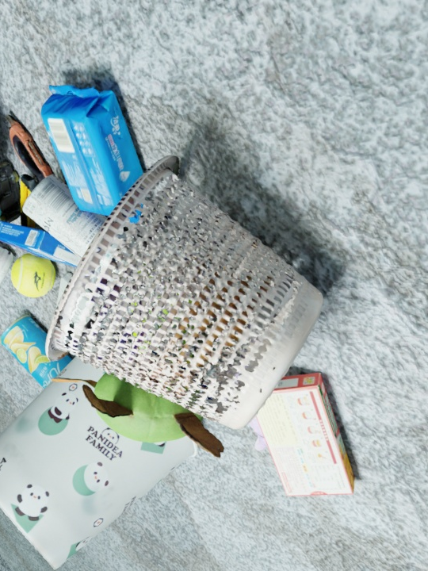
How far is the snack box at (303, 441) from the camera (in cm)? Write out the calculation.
Opposite edges: (283, 377), (321, 495)
Actual size parallel to the image plane ≈ 13.5 cm
Apparent size = √((321 − 283)² + (495 − 377)²) = 124 px
Focal length ≈ 730 px
Distance from the camera = focal length × actual size / apparent size = 730 × 13.5 / 124 = 79.5 cm
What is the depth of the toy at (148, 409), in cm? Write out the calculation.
Opposite edges: (52, 379), (219, 456)
Actual size parallel to the image plane ≈ 20.4 cm
Apparent size = √((219 − 52)² + (456 − 379)²) = 184 px
Distance from the camera = focal length × actual size / apparent size = 730 × 20.4 / 184 = 80.9 cm
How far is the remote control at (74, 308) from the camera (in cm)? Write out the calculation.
Opposite edges: (85, 283), (57, 348)
Actual size parallel to the image plane ≈ 10.6 cm
Apparent size = √((85 − 57)² + (348 − 283)²) = 71 px
Distance from the camera = focal length × actual size / apparent size = 730 × 10.6 / 71 = 109.0 cm
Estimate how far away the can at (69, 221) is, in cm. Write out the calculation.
Opposite edges: (33, 189), (93, 238)
Actual size parallel to the image plane ≈ 9.2 cm
Apparent size = √((93 − 33)² + (238 − 189)²) = 77 px
Distance from the camera = focal length × actual size / apparent size = 730 × 9.2 / 77 = 87.2 cm
